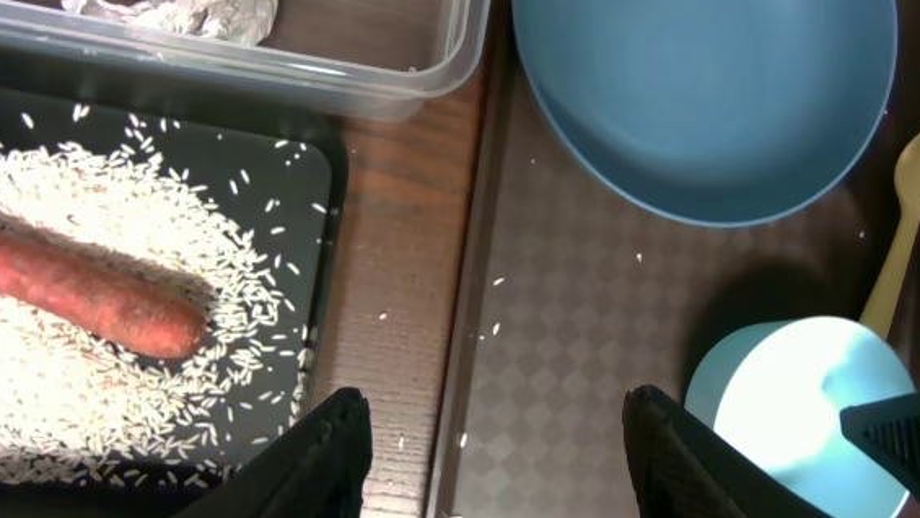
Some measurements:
Work out how far left or right the carrot is from the claw.
(a) left: 15cm
(b) right: 15cm
a
does the tool need to go right to center on the black tray at (606,290)
(a) No
(b) Yes
b
